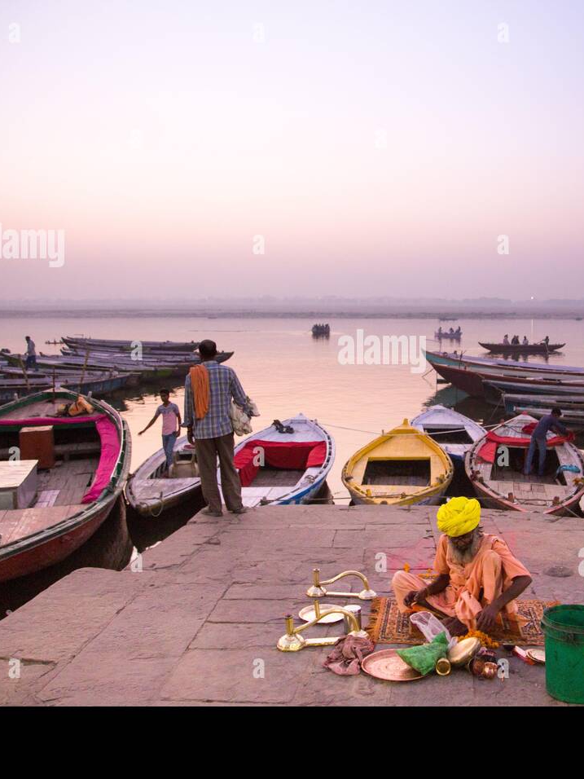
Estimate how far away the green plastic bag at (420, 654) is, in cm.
351.0
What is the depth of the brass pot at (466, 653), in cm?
355.9
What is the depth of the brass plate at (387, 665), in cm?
355.7
